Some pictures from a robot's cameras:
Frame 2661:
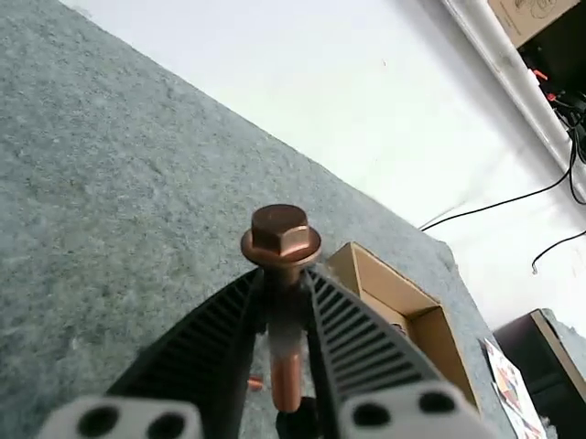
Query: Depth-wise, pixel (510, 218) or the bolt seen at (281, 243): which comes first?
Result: the bolt seen at (281, 243)
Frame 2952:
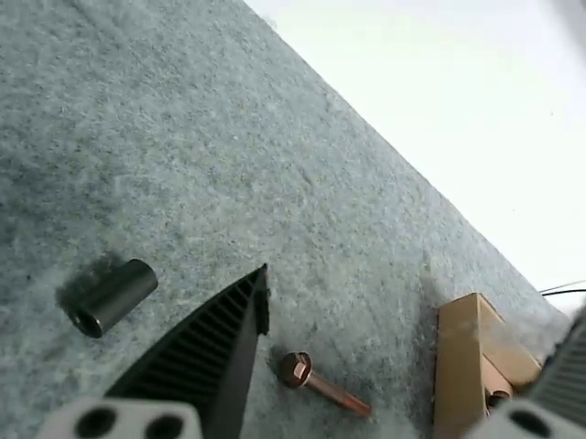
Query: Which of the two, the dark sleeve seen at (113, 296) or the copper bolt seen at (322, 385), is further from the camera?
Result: the copper bolt
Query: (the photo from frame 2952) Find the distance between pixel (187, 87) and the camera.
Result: 0.275 metres
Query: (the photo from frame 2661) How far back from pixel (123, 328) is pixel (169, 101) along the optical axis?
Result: 0.171 metres
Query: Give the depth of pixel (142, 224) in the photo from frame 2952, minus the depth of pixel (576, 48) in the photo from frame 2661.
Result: -0.358 metres
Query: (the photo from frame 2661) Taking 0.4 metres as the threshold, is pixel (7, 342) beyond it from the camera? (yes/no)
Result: no
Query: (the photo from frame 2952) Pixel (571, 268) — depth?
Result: 0.617 metres
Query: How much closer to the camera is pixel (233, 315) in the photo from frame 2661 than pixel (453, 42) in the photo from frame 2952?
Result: 0.292 metres
